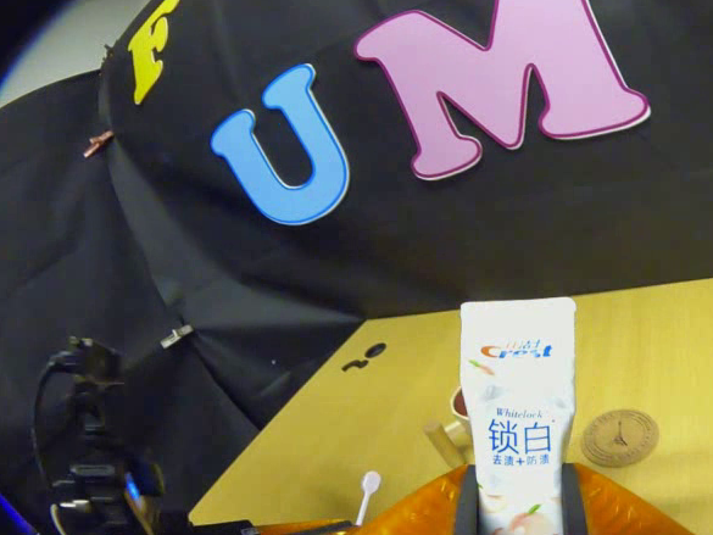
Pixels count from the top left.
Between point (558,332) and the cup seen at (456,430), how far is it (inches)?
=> 14.0 inches.
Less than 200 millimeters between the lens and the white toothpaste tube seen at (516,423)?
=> Yep.
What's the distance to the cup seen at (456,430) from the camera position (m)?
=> 0.410 meters.
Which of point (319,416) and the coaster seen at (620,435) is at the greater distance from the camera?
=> Point (319,416).
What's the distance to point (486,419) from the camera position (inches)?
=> 4.5 inches.
